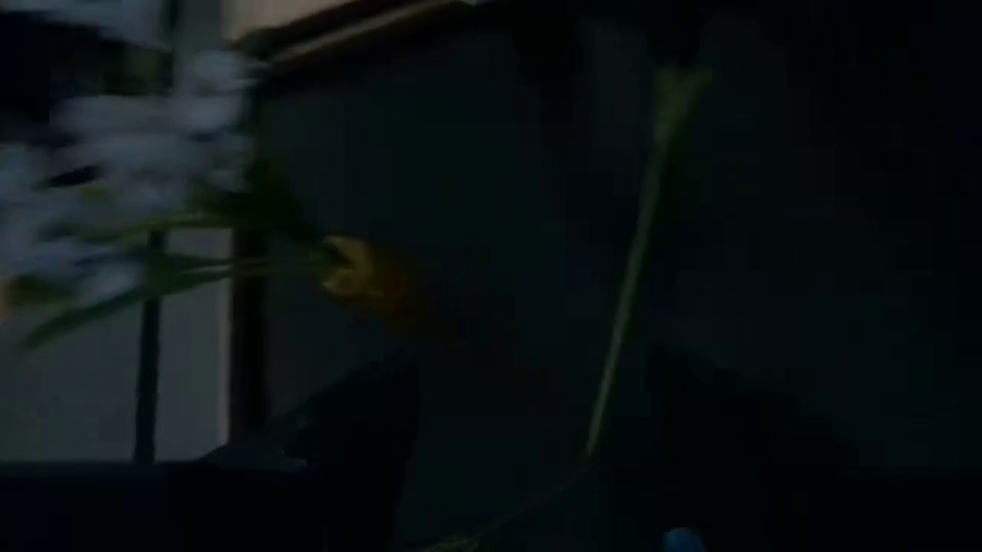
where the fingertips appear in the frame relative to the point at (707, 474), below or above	above
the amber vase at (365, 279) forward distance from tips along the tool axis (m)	0.28
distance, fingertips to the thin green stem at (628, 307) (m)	0.33
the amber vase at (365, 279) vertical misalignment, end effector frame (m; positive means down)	0.08
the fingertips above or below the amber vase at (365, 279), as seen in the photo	below
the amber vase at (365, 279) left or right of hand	left
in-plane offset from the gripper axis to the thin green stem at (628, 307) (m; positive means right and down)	(0.10, 0.11)
